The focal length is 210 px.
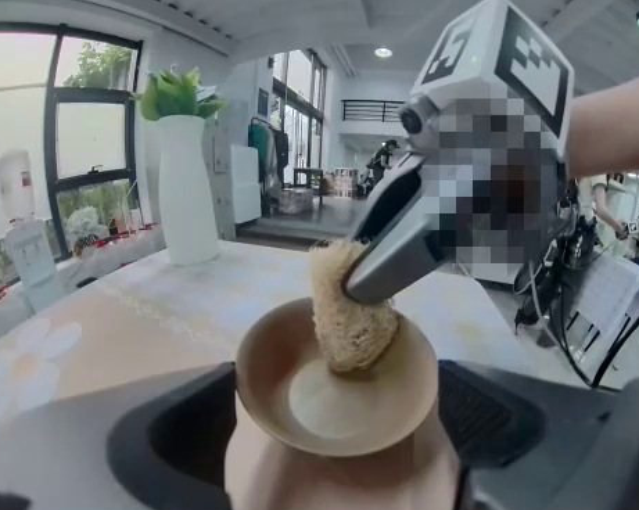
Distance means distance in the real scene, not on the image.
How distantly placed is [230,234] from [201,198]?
8.486 ft

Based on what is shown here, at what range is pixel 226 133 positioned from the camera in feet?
7.43

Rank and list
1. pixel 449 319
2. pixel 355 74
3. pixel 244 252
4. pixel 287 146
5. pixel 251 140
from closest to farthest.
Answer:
pixel 449 319 → pixel 244 252 → pixel 251 140 → pixel 287 146 → pixel 355 74

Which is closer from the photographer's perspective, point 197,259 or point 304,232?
point 197,259

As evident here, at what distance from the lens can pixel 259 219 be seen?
3168 mm

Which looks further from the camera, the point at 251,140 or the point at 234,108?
the point at 251,140

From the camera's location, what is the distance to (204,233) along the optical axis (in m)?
0.33

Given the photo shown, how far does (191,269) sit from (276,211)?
3.48 m

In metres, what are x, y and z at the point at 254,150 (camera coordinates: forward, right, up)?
(2.787, -0.946, 1.487)

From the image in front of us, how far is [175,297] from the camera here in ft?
0.77

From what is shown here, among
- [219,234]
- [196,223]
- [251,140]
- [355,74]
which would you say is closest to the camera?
[196,223]

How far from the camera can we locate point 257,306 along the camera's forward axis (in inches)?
8.94

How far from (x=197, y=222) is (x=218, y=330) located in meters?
0.20

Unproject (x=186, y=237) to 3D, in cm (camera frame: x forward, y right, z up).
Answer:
(30.9, -21.2, 2.8)

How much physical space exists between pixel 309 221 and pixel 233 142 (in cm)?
156.1

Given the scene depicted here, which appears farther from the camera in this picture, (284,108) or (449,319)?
(284,108)

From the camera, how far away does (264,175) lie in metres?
3.26

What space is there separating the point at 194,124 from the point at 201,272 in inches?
8.91

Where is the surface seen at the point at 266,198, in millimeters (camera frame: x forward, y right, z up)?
(3546, -918, 970)

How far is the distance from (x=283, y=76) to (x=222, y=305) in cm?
585.8

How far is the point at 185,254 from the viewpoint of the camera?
313 mm

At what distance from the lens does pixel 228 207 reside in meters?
2.58

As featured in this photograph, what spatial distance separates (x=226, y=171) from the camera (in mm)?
2428
